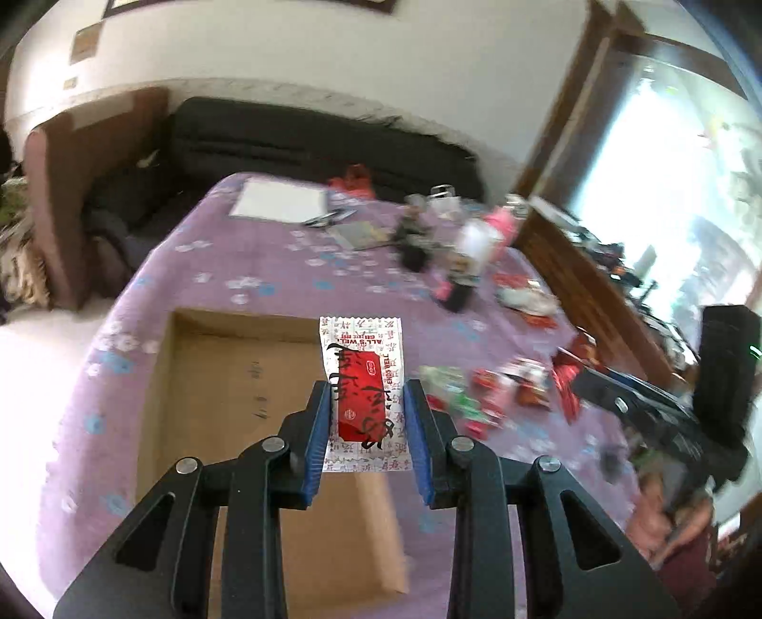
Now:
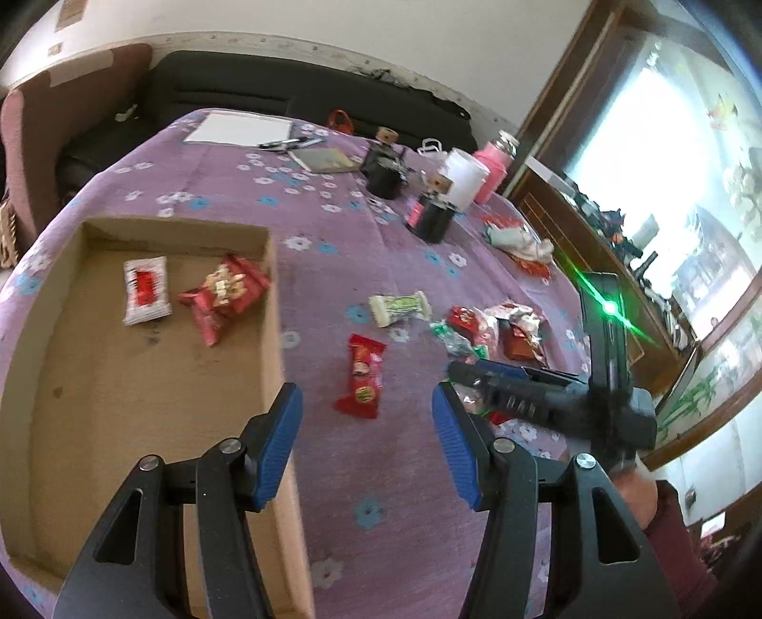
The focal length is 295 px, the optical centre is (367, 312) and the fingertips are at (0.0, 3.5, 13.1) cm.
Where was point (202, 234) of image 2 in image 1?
[282, 325]
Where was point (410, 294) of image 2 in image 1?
[445, 366]
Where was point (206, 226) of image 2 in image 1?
[285, 319]
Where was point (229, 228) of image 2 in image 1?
[304, 321]
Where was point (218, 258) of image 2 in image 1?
[297, 344]
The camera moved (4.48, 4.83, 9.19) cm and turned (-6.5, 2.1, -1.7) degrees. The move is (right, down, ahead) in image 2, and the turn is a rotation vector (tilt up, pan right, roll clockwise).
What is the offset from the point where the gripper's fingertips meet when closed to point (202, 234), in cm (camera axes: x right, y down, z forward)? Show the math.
Same point in image 1: (282, 325)
Lens distortion: too large to triangulate
Depth by eye ≈ 22.9 cm
Right of the camera ≈ -14.9 cm
Down from the camera ≈ -7.0 cm
From the fingertips = (right, down, depth) - fingertips = (-14.9, -7.0, 22.9) - (0.0, 3.5, 13.1) = (-14.9, -10.5, 9.8) cm
Would closing now pinch that exact spot? no
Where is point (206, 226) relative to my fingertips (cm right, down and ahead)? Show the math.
Same point in image 1: (285, 319)
Lens distortion: too large to triangulate
Depth by eye ≈ 22.6 cm
Right of the camera ≈ -14.3 cm
Down from the camera ≈ -7.6 cm
From the fingertips = (right, down, depth) - fingertips = (-14.3, -7.6, 22.6) - (0.0, 3.5, 13.1) = (-14.3, -11.1, 9.5) cm
Would closing now pinch that exact spot? no
